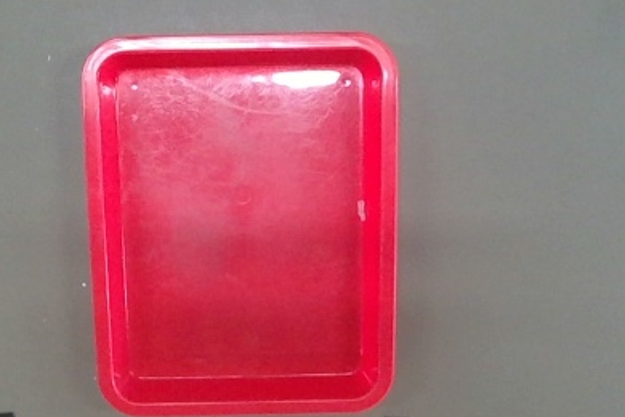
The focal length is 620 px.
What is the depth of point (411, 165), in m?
0.56
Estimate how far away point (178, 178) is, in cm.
55.8
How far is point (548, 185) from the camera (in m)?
0.56
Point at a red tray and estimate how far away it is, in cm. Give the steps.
Pixel: (104, 299)
Edges: (239, 36), (247, 414)
Span in the image = sqrt((247 - 239)^2 + (414 - 36)^2) = 378 px
Real span ≈ 33.3 cm
Distance from the camera = focal length * real span / span in the image = 620 * 33.3 / 378 = 54.6 cm
